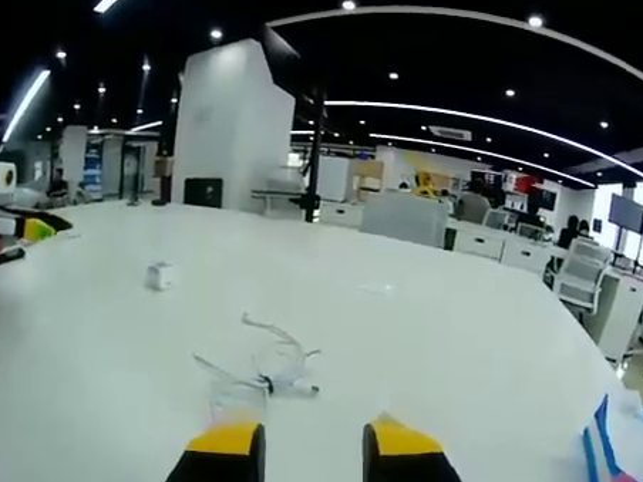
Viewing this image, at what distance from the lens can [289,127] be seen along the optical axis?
11.840 ft

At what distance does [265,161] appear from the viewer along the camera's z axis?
3.34m

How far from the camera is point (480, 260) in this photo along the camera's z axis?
3.124ft

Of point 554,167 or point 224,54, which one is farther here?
point 554,167

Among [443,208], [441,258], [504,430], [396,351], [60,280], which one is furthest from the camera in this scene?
[443,208]

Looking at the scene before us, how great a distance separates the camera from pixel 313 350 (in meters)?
0.31

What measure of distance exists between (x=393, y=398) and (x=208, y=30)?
3624 millimetres

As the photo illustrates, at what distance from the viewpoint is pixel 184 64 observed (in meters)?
3.25

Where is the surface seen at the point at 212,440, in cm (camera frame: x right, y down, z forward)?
(-3.6, 6.5, 7.9)

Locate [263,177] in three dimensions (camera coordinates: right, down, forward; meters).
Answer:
(-0.654, -0.745, 3.367)

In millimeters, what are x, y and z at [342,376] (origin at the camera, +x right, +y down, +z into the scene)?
(21, 131, 271)

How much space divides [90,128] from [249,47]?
4.63m

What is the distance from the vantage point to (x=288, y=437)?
185 mm

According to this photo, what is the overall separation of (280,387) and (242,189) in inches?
119.92

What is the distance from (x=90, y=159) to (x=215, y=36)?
4467mm

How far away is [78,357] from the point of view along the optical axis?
0.22m

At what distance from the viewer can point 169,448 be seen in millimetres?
151

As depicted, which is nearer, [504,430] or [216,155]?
[504,430]

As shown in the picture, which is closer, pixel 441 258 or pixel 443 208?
pixel 441 258

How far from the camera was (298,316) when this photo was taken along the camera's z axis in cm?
39.3

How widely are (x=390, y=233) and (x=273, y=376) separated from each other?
1.46 meters

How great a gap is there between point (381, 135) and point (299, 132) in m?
1.58

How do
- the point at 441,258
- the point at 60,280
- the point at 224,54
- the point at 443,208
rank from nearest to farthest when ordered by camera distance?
the point at 60,280, the point at 441,258, the point at 443,208, the point at 224,54
